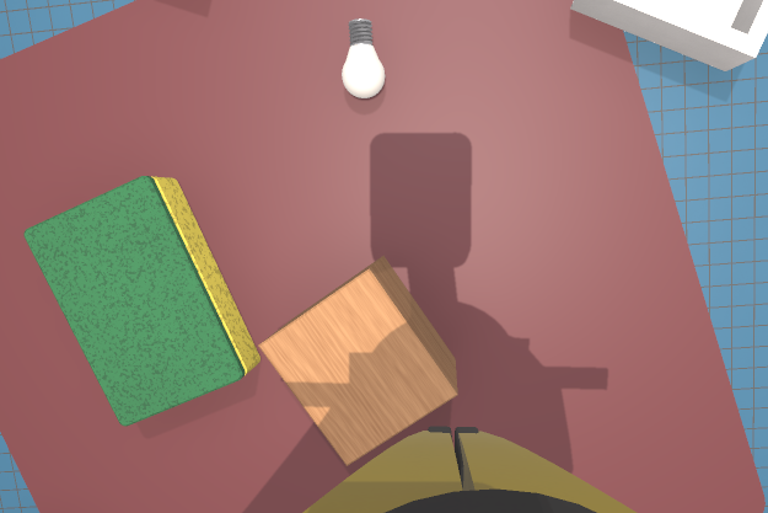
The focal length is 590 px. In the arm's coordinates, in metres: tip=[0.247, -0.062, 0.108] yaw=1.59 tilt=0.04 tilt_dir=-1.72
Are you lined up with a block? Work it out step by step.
Block: pixel (364, 362)
Spot straight below the gripper: (448, 316)
Gap right in the picture ≈ -0.039 m
Gap up in the picture ≈ -0.009 m
Picture right, in the arm's axes = (cos(yaw), sin(yaw)) = (cos(1.59), sin(1.59)) = (-0.019, 1.000)
Picture up, in the arm's axes = (-sin(yaw), cos(yaw)) = (-1.000, -0.019)
Move = gap right · picture right + gap up · picture up = -0.039 · (-0.019, 1.000) + (-0.009) · (-1.000, -0.019) = (0.010, -0.039) m
New position = tip + move = (0.247, -0.062) + (0.010, -0.039) = (0.257, -0.101) m
Length of the move = √(0.010² + (-0.039)²) = 0.040 m
Lined up (within 0.02 m)? 0.040 ≥ 0.02, so no
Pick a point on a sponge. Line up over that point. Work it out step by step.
Sponge: pixel (144, 297)
Spot straight below the gripper: (448, 316)
Gap right in the picture ≈ -0.155 m
Gap up in the picture ≈ 0.013 m
Picture right, in the arm's axes = (cos(yaw), sin(yaw)) = (cos(1.59), sin(1.59)) = (-0.019, 1.000)
Picture up, in the arm's axes = (-sin(yaw), cos(yaw)) = (-1.000, -0.019)
Move = gap right · picture right + gap up · picture up = -0.155 · (-0.019, 1.000) + 0.013 · (-1.000, -0.019) = (-0.010, -0.155) m
New position = tip + move = (0.247, -0.062) + (-0.010, -0.155) = (0.237, -0.217) m
Length of the move = √((-0.010)² + (-0.155)²) = 0.155 m
Lined up to begin with (within 0.02 m)? 0.155 ≥ 0.02, so no
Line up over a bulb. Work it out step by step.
Bulb: pixel (363, 62)
Spot straight below the gripper: (448, 316)
Gap right in the picture ≈ -0.046 m
Gap up in the picture ≈ 0.130 m
Picture right, in the arm's axes = (cos(yaw), sin(yaw)) = (cos(1.59), sin(1.59)) = (-0.019, 1.000)
Picture up, in the arm's axes = (-sin(yaw), cos(yaw)) = (-1.000, -0.019)
Move = gap right · picture right + gap up · picture up = -0.046 · (-0.019, 1.000) + 0.130 · (-1.000, -0.019) = (-0.129, -0.048) m
New position = tip + move = (0.247, -0.062) + (-0.129, -0.048) = (0.118, -0.110) m
Length of the move = √((-0.129)² + (-0.048)²) = 0.138 m
Lined up to begin with (within 0.02 m)? 0.138 ≥ 0.02, so no
